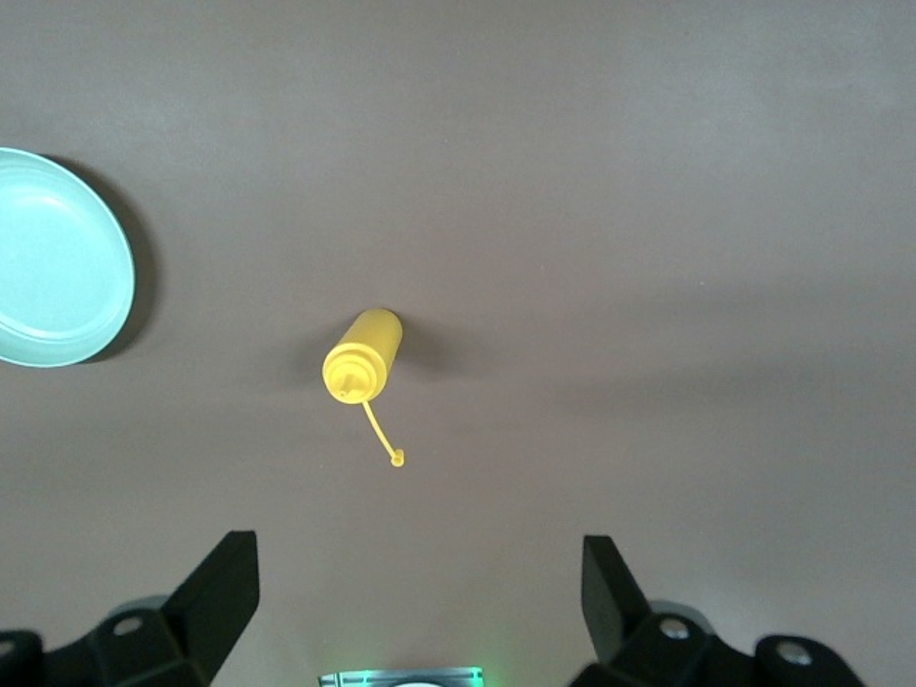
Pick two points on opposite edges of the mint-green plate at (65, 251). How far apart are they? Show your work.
Actual size: about 18.0 cm
Edges: (67, 171), (67, 364)
Size in pixels = 364 - 171 = 193 px
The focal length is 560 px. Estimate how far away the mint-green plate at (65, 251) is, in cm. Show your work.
Distance from the camera = focal length * actual size / size in pixels = 560 * 18.0 / 193 = 52.2 cm
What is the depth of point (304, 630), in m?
0.646
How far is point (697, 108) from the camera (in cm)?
48.9
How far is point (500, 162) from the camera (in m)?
0.501
